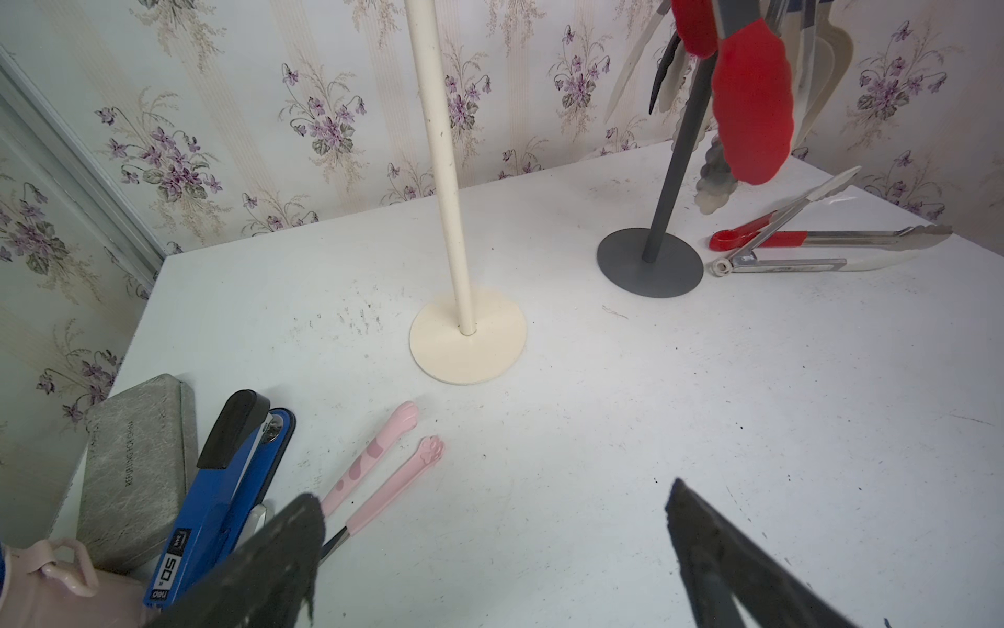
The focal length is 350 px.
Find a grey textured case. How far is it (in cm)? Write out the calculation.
Location: (141, 426)
Edges: (131, 569), (146, 381)
Size in the image = sqrt((146 - 131)^2 + (569 - 381)^2) = 189 px
True size: about 16.2 cm
Distance = focal length * true size / size in the image = 350 * 16.2 / 189 = 30.0 cm
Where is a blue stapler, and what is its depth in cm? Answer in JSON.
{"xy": [252, 430], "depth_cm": 31.0}
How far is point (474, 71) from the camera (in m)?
0.578
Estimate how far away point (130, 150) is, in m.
0.476
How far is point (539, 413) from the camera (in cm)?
35.2
